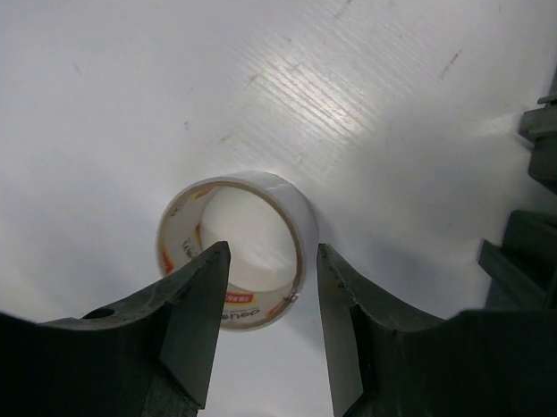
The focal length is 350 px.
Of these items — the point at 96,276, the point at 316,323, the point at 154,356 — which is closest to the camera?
the point at 154,356

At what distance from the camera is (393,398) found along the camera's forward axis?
0.055 m

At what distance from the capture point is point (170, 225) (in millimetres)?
195

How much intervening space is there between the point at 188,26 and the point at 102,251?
16.7 cm

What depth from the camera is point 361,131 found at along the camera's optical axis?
7.71 inches

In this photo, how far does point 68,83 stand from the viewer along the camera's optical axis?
0.241m

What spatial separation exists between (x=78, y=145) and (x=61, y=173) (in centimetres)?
2.7

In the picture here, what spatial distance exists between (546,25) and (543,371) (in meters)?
0.200

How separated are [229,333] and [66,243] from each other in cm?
14.1

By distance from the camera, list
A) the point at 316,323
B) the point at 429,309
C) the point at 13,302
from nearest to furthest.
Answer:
the point at 429,309, the point at 316,323, the point at 13,302

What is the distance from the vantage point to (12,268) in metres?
0.285

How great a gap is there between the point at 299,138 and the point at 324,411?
180 mm

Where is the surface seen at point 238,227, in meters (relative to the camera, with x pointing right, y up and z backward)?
(-0.026, -0.012, -0.226)

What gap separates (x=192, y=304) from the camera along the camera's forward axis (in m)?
0.095

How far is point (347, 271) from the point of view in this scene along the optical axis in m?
0.109

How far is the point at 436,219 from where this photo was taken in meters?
0.193

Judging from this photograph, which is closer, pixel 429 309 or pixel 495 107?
pixel 495 107

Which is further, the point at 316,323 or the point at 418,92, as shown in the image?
the point at 316,323

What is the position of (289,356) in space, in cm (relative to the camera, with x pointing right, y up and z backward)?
(0.7, -9.9, -23.3)

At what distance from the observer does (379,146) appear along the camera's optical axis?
19.5cm

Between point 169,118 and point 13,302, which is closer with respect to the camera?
point 169,118

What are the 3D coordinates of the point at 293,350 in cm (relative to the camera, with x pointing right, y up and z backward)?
(1.0, -9.4, -23.1)

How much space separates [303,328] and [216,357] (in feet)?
0.228
